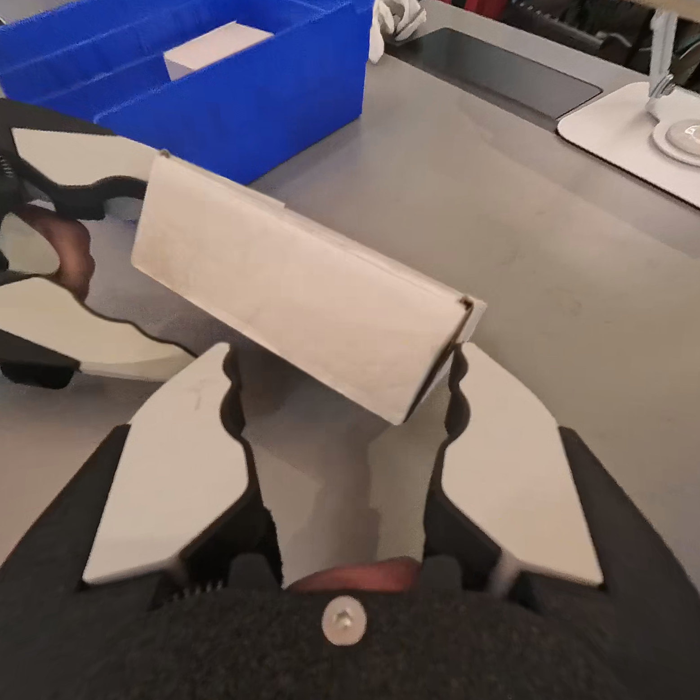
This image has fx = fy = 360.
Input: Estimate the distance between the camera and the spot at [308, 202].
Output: ~0.352 m.
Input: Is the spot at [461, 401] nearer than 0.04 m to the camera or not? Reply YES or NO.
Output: NO.
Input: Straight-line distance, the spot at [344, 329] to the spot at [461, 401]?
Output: ~0.059 m.
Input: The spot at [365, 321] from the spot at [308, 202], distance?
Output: ~0.254 m.
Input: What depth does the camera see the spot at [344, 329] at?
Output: ~0.140 m.
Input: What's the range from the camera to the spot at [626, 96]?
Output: ~0.423 m.
